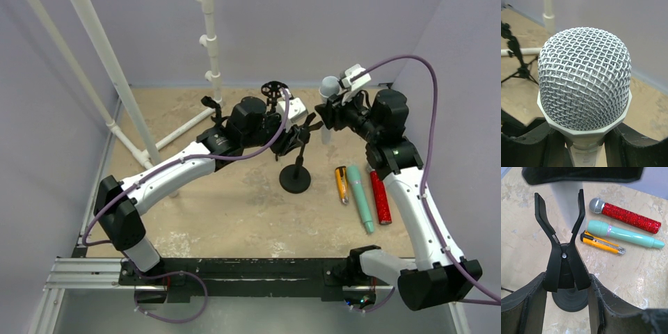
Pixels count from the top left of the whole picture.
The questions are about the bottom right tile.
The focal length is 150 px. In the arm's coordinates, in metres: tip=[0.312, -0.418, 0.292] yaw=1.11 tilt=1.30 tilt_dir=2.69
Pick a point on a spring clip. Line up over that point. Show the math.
Spring clip: pixel (563, 250)
Going straight down, the gripper lands at: (568, 276)
Gap right in the image ≈ 0.000 m
Gap up in the image ≈ 0.010 m
Image right, in the arm's axes = (cos(yaw), sin(yaw)) = (cos(1.11), sin(1.11)) = (0.445, 0.896)
Image up, in the arm's axes = (-sin(yaw), cos(yaw)) = (-0.896, 0.445)
Move = gap right × image right + gap up × image up = 0.000 × (0.445, 0.896) + 0.010 × (-0.896, 0.445) = (-0.009, 0.004) m
Target = tip + move = (0.312, -0.418) + (-0.009, 0.004) = (0.303, -0.414) m
Length of the move = √((-0.009)² + 0.004²) = 0.010 m
Already lined up (within 0.02 m)? 0.010 < 0.02, so yes
